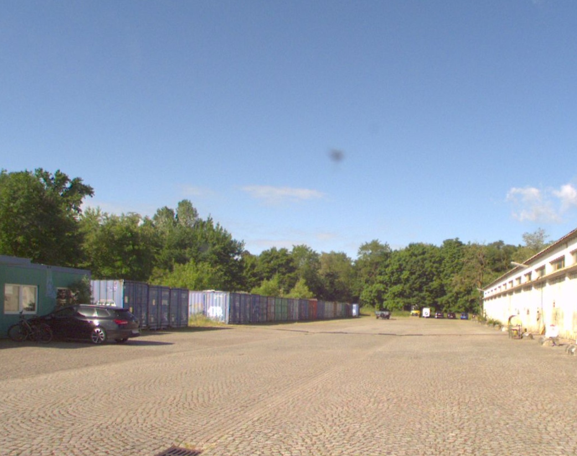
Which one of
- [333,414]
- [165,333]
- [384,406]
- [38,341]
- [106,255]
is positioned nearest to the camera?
[333,414]

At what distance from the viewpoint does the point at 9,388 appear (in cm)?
1010

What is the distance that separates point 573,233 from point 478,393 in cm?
2104

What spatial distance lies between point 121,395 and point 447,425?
551 centimetres

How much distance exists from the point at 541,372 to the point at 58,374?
1171cm

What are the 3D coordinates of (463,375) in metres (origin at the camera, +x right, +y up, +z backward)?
(4.17, -3.46, -12.13)

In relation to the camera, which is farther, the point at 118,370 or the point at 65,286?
the point at 65,286

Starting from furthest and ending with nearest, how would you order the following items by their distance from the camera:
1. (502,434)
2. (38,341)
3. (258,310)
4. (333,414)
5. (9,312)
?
(258,310)
(9,312)
(38,341)
(333,414)
(502,434)

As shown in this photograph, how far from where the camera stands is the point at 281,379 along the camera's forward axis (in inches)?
463

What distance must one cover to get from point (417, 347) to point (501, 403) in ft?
46.6

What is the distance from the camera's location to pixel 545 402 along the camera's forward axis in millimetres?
8434

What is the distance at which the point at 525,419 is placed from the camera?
712 centimetres

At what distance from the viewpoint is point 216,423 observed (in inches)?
289

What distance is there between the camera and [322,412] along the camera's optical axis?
7.91 m

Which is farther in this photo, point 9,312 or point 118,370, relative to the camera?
point 9,312

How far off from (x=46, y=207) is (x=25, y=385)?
4562 cm

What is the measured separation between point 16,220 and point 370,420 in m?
48.4

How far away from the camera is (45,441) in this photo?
237 inches

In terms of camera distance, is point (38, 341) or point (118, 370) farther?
point (38, 341)

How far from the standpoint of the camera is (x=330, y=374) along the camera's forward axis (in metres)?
12.9

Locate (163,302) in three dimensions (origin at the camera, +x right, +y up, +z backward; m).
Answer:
(-7.33, -4.49, -32.29)

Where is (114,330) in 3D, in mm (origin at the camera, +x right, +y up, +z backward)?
(-6274, -3766, -19802)

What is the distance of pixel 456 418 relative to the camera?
283 inches
